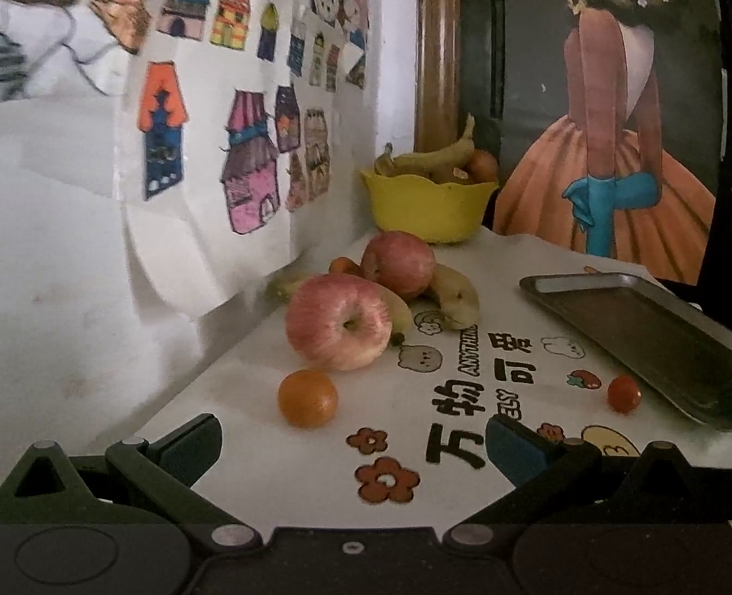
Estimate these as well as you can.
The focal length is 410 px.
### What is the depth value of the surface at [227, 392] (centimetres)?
Approximately 23.9 centimetres

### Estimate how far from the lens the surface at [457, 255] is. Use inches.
Approximately 22.0 inches

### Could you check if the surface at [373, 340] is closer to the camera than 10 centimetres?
No

